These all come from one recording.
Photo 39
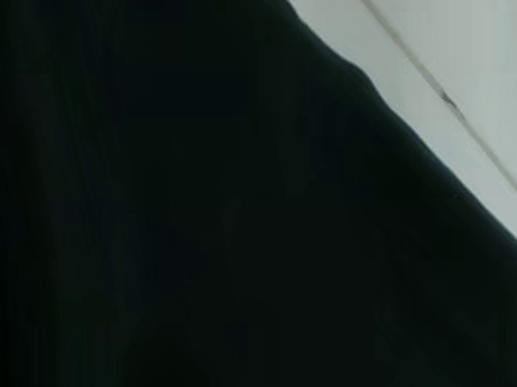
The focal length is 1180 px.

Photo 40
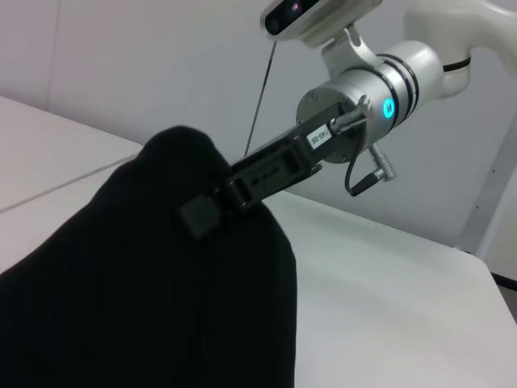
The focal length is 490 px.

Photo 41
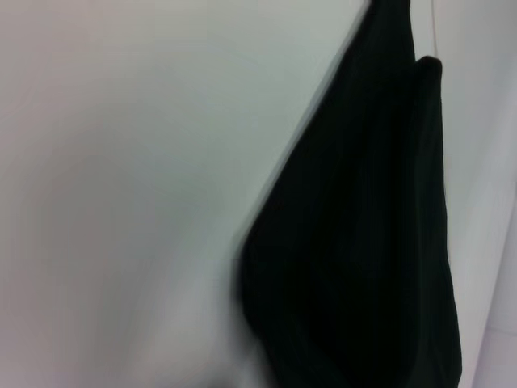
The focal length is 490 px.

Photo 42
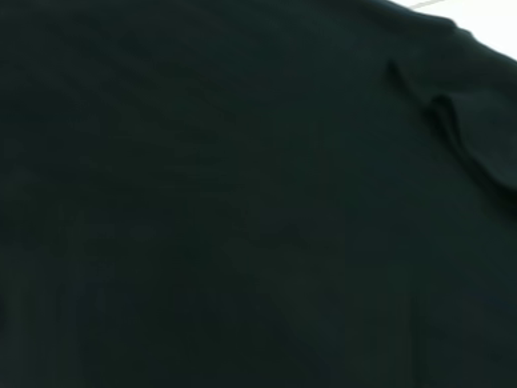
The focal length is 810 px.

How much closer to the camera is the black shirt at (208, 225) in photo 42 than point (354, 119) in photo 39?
66 millimetres
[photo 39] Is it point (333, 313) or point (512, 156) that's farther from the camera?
Point (512, 156)
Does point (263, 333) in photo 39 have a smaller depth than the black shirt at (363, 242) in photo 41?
No
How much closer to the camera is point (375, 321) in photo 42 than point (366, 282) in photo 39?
84 millimetres
